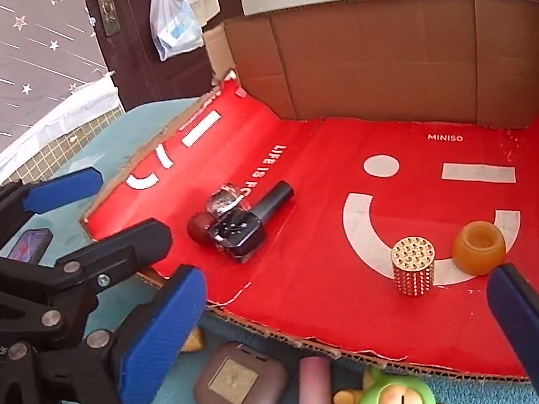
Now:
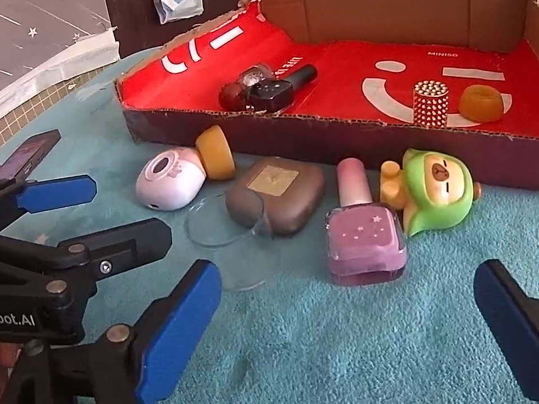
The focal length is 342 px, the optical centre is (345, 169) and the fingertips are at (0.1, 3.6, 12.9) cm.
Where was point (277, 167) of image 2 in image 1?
[237, 363]
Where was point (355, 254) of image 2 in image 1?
out of view
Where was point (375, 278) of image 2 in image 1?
out of view
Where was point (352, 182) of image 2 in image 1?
[311, 394]
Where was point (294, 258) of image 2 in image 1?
out of view
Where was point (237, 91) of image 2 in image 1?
[206, 223]
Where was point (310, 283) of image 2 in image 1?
out of view
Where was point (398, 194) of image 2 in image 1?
out of view
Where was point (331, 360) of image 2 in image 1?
out of view
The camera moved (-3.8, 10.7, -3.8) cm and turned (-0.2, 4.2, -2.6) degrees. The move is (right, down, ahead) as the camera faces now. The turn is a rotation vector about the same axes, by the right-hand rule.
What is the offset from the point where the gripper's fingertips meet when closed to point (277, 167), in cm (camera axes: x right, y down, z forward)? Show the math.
Match in image 1: (237, 363)
Lens distortion: too large to triangulate
Estimated depth ~ 19.7 cm
Right of the camera = (x - centre x) * depth / focal length = (277 - 345) * 19.7 / 342 = -3.9 cm
Down from the camera = (y - centre y) * depth / focal length = (167 - 169) * 19.7 / 342 = -0.1 cm
Offset = (right, down, depth) - fingertips = (-3.9, -0.1, 19.7) - (0.1, 3.6, 12.9) = (-4.0, -3.7, 6.8) cm
Would closing now pinch that exact spot? no
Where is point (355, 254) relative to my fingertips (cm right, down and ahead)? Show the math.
Match in image 1: out of view, so can't triangulate
Estimated depth ~ 14.3 cm
Right of the camera = (x - centre x) * depth / focal length = (355 - 345) * 14.3 / 342 = 0.4 cm
Down from the camera = (y - centre y) * depth / focal length = (254 - 169) * 14.3 / 342 = 3.6 cm
Offset = (right, down, depth) - fingertips = (0.4, 3.6, 14.3) - (0.1, 3.6, 12.9) = (0.3, 0.0, 1.4) cm
Would closing now pinch that exact spot? maybe
